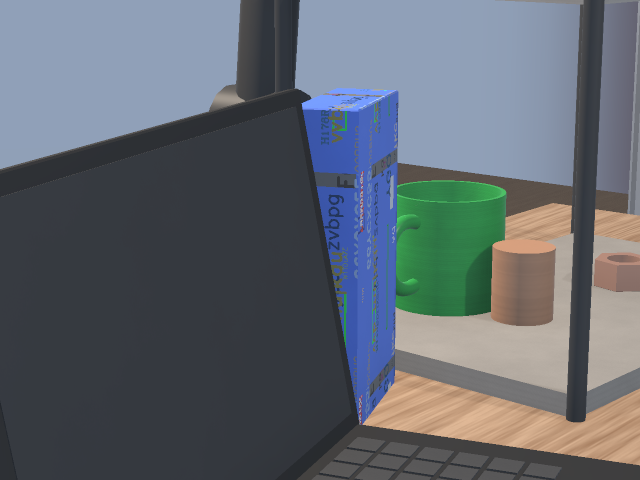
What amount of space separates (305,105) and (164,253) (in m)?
0.194

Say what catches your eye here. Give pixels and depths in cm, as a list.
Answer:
- nut (617, 272): 103.9 cm

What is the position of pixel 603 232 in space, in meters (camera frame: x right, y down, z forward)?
(0.262, -0.007, 1.300)

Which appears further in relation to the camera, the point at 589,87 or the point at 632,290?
the point at 632,290

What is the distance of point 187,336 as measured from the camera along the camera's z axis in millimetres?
617

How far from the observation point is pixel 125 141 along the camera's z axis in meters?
0.588

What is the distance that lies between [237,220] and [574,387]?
251mm

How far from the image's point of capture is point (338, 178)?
767 millimetres

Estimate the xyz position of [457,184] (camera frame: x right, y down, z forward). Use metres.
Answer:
(0.101, -0.041, 1.036)

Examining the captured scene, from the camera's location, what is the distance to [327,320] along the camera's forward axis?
29.68 inches

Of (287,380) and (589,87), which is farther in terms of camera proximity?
(589,87)

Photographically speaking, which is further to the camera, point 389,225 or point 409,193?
point 409,193

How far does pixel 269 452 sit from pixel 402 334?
27.4 cm

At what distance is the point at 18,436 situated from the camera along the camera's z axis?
50.2 cm

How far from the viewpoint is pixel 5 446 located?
49.5 centimetres

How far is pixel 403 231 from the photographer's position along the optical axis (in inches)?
37.63

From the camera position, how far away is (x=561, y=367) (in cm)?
86.9

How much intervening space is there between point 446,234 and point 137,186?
1.339 ft
